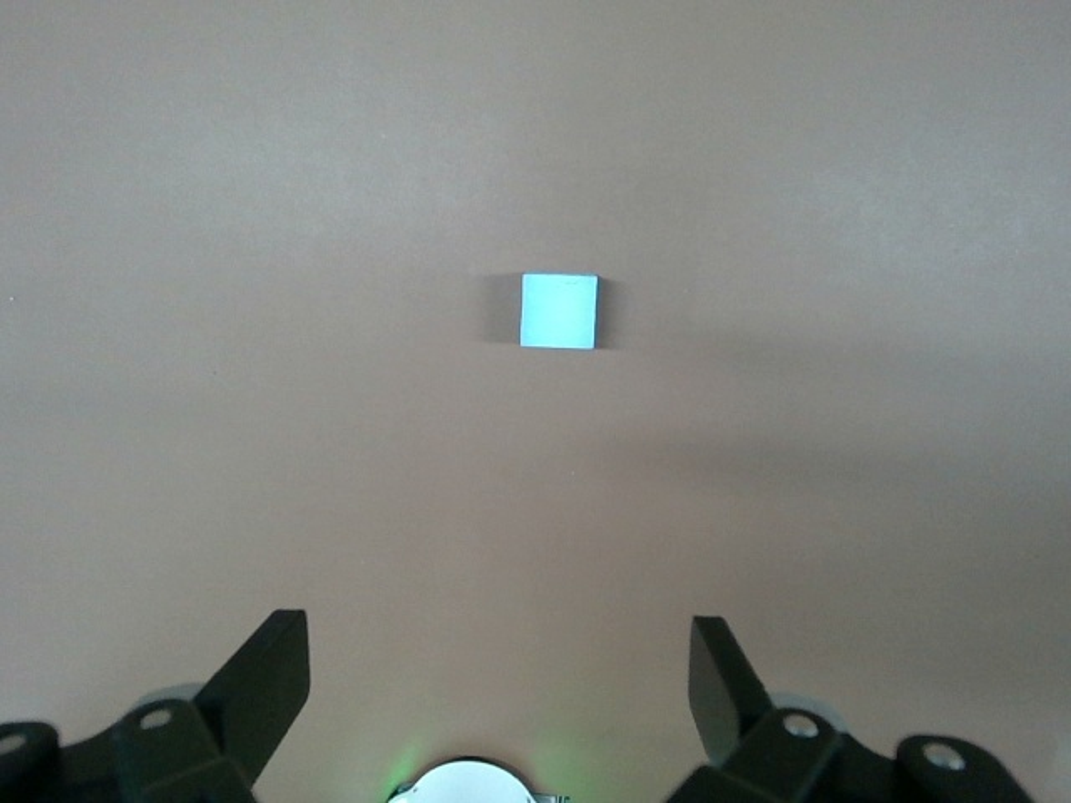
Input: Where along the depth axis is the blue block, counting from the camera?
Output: In this image, the depth of the blue block is roughly 20.8 in.
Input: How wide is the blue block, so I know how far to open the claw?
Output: The blue block is roughly 2.3 in across.
